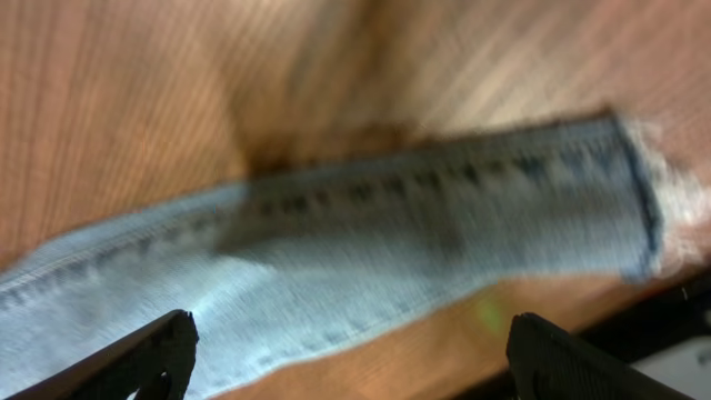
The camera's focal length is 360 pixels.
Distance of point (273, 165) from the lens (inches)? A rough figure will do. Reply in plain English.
In camera coordinates, point (273, 165) has a depth of 5 in.
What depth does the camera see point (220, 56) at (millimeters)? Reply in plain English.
The depth of point (220, 56) is 114 mm.
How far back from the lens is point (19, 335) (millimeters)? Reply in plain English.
The depth of point (19, 335) is 185 mm.
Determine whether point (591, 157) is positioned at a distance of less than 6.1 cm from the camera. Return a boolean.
false
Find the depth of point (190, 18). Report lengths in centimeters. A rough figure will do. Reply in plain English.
Point (190, 18) is at a depth of 11 cm.
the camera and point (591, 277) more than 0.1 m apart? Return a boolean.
true
